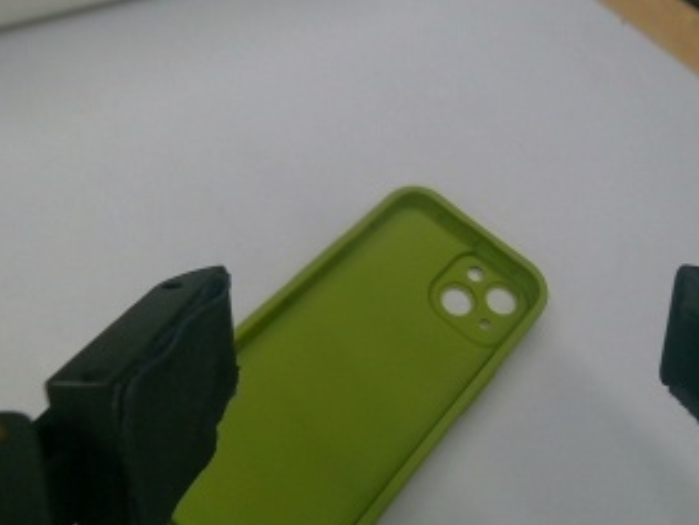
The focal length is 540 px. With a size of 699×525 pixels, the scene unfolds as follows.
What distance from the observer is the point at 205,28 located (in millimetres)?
281

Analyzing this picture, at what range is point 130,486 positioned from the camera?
6.6cm

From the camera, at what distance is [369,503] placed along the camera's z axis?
0.169m

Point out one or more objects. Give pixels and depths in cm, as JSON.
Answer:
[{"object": "case", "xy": [371, 359], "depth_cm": 19.3}]

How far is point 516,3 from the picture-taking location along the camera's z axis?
0.315 m

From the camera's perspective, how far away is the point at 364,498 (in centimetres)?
16.9

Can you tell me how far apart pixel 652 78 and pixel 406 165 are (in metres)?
0.165

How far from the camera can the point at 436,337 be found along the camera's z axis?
0.652 ft

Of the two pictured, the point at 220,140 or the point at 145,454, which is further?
the point at 220,140

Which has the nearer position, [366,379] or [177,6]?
[366,379]

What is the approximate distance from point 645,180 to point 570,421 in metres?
0.133

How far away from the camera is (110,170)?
231 millimetres

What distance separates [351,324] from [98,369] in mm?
136

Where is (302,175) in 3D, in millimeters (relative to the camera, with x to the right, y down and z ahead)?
(-20, -38, 236)

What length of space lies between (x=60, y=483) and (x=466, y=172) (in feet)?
0.691

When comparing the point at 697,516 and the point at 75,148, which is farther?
the point at 75,148

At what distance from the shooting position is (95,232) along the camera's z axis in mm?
215

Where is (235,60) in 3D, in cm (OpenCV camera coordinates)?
(-5.6, -9.9, 27.0)
